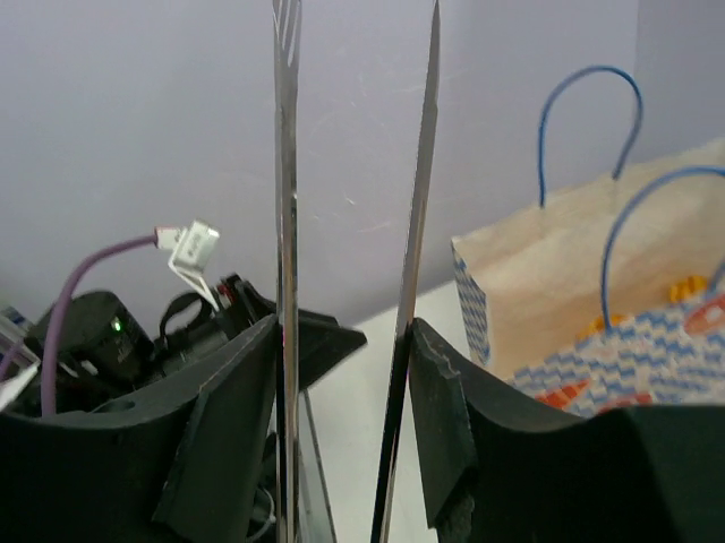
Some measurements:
Question: What's the camera's distance to point (526, 339) (cm)? Roughly is fine.
Answer: 53

Question: Quick one: depth of point (409, 183) (cm)? Roughly is fine.
Answer: 70

Question: Tell me which of point (207, 85) and point (700, 139) sits nearer to the lens.
Answer: point (207, 85)

Question: Camera distance of point (343, 234) (cm)? Roughly is fine.
Answer: 72

Question: Report the point-to-point distance between point (526, 339) and point (409, 183). Report lengths in cm. Roughly is fine.
Answer: 31

